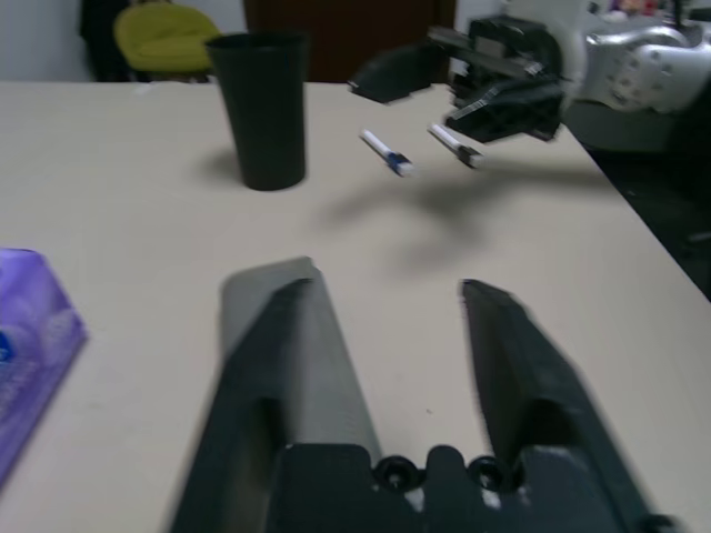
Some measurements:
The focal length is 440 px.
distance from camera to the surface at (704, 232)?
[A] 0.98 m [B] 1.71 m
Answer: [B] 1.71 m
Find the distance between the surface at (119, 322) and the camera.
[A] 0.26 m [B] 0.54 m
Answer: [A] 0.26 m
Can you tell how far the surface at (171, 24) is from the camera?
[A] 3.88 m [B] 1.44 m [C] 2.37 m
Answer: [B] 1.44 m
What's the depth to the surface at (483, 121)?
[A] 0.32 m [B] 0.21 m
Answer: [B] 0.21 m
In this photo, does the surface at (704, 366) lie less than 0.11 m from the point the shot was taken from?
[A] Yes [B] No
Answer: [B] No
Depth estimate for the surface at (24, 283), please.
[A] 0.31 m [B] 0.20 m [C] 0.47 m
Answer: [B] 0.20 m
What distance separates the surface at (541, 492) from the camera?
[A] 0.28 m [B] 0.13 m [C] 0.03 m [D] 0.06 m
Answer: [D] 0.06 m
